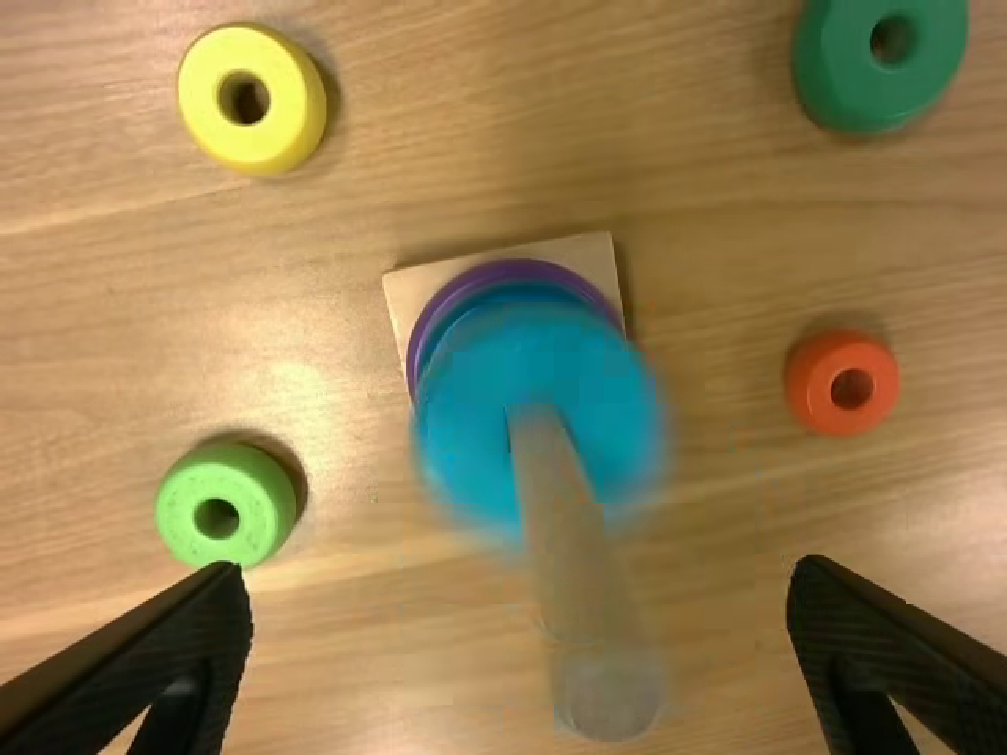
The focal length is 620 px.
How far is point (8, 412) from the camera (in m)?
0.245
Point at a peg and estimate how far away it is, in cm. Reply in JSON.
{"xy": [597, 631], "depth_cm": 7.5}
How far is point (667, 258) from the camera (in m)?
0.242
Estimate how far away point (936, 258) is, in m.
0.247
